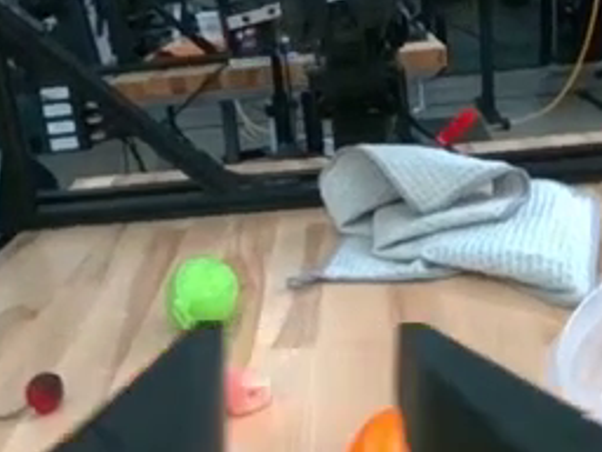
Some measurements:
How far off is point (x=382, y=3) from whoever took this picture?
22.1in
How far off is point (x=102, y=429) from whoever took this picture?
2.8in
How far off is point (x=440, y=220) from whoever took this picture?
24.3in
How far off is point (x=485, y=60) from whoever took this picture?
152.4in
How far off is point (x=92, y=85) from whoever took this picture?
30.2in
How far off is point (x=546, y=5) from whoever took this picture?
159.9in
